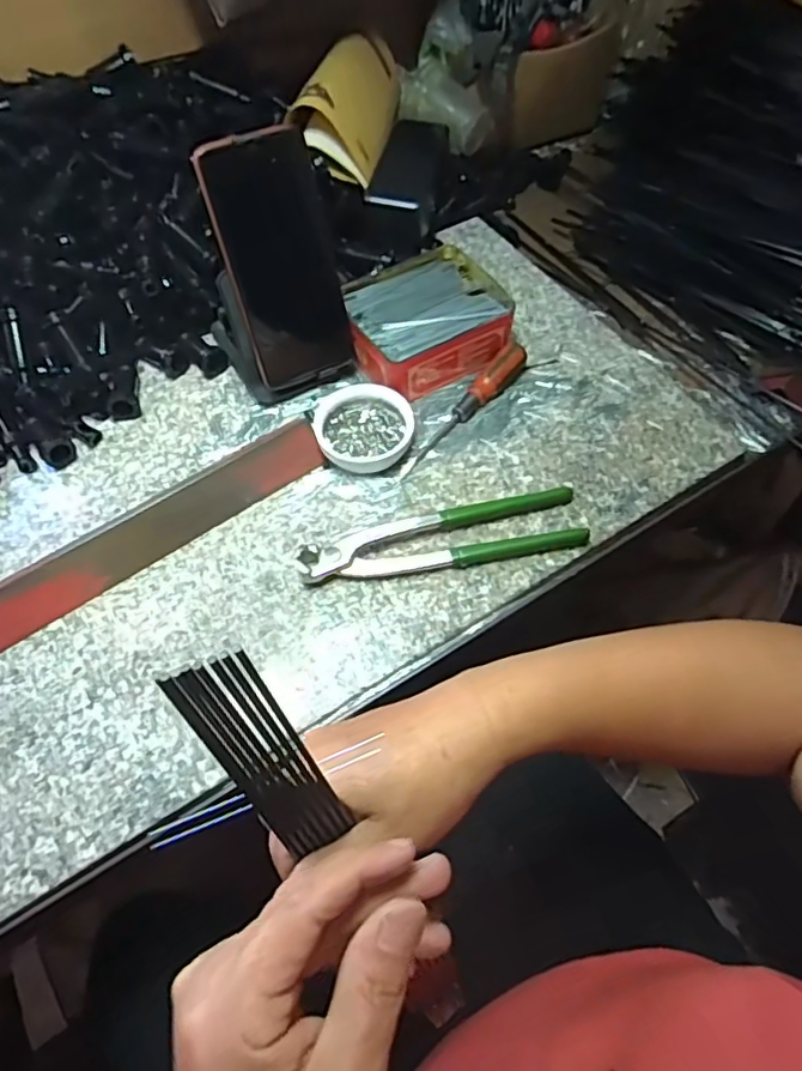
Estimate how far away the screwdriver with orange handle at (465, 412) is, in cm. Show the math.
Opposite edges: (401, 471), (525, 349)
Real size across the view ≈ 13.4 cm
Apparent size = √((525 - 401)² + (471 - 349)²) = 174 px
Focal length ≈ 680 px
Depth = focal length · real size / apparent size = 680 · 13.4 / 174 = 52.4 cm
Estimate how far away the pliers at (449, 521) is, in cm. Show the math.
Opposite edges: (304, 566), (572, 499)
Real size across the view ≈ 19.1 cm
Apparent size = √((572 - 304)² + (566 - 499)²) = 276 px
Depth = focal length · real size / apparent size = 680 · 19.1 / 276 = 47.1 cm
